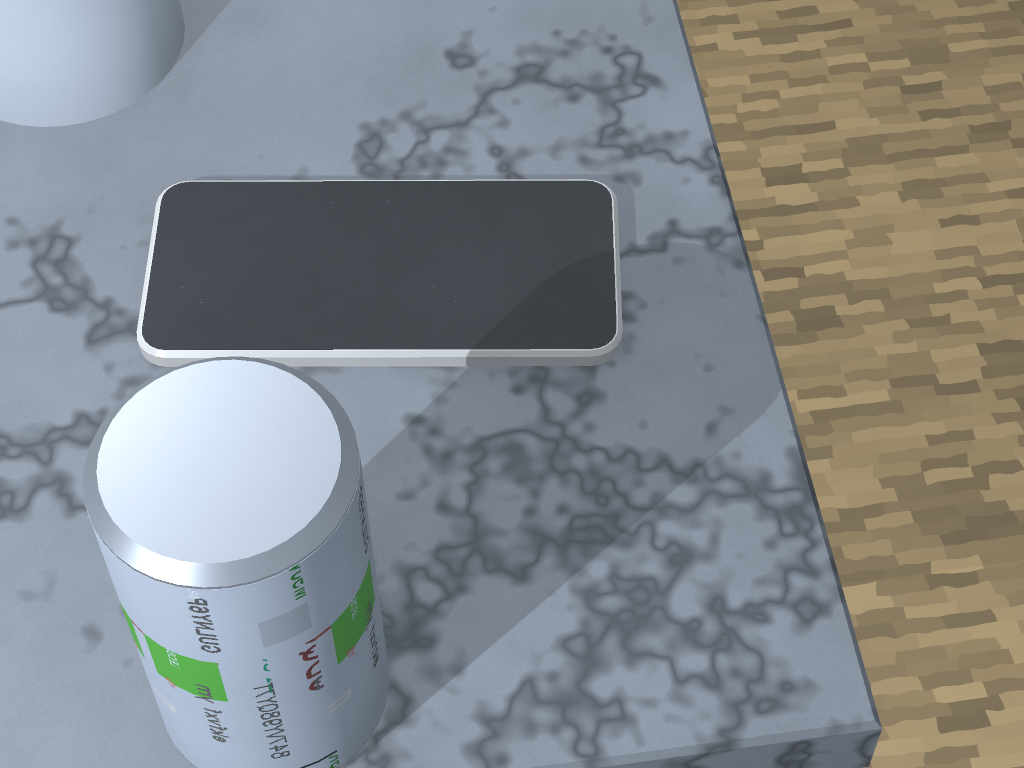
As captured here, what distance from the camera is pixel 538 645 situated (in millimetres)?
550

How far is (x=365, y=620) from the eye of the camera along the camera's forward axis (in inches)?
19.07

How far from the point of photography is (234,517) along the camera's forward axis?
43.3cm

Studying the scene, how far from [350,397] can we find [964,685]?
1.013m

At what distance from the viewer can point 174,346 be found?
605 mm

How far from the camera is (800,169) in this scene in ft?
5.978

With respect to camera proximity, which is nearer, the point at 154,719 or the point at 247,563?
the point at 247,563

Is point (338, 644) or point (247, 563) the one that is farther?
point (338, 644)

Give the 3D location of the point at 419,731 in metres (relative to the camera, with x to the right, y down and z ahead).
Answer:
(-0.026, 0.099, 0.534)

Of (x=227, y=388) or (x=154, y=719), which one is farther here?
(x=154, y=719)

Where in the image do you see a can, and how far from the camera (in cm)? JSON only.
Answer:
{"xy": [244, 562], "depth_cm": 42.7}

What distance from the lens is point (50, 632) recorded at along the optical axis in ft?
1.816

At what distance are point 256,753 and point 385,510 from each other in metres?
0.103

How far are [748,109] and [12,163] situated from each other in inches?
50.81

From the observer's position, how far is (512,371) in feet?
1.996

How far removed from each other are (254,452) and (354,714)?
0.328 feet

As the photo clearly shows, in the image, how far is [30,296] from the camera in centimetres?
62.8

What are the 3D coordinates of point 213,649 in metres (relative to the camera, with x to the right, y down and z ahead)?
(-0.072, 0.064, 0.452)
